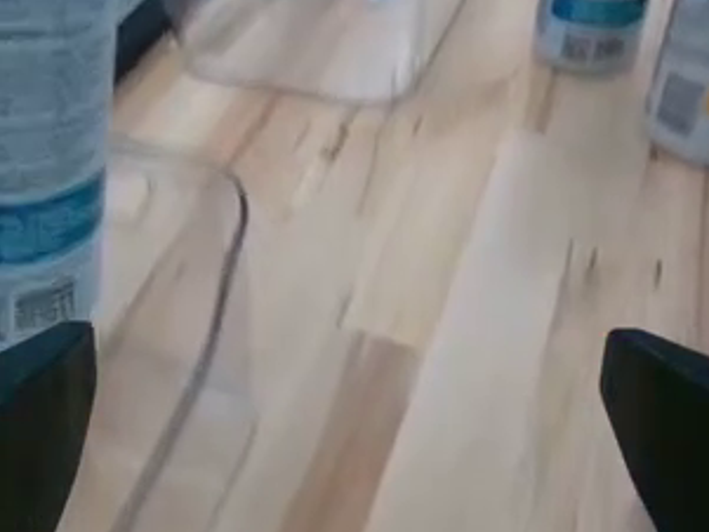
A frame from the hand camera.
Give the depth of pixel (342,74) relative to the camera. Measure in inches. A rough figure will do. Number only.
16
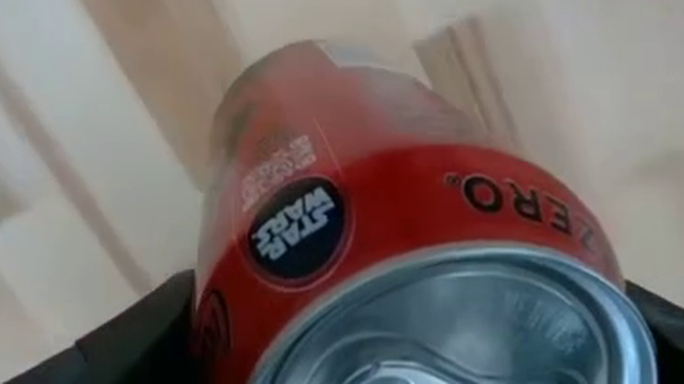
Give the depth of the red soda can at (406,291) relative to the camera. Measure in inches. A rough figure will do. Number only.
3
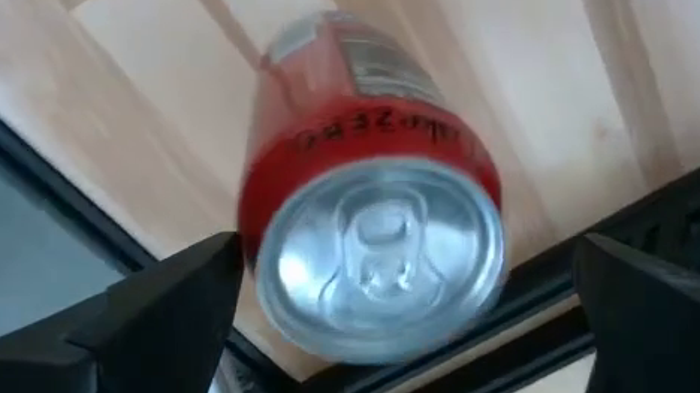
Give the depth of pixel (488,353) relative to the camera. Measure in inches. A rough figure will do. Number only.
12
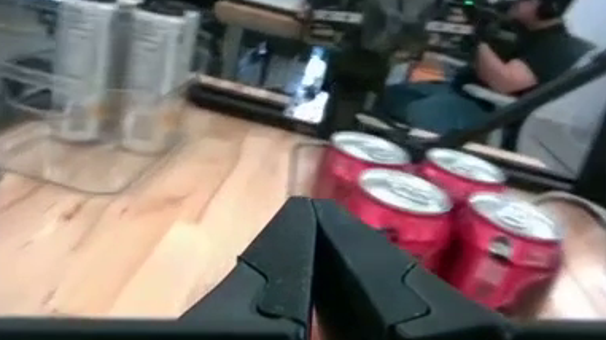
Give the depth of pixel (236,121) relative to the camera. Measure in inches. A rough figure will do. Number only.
24
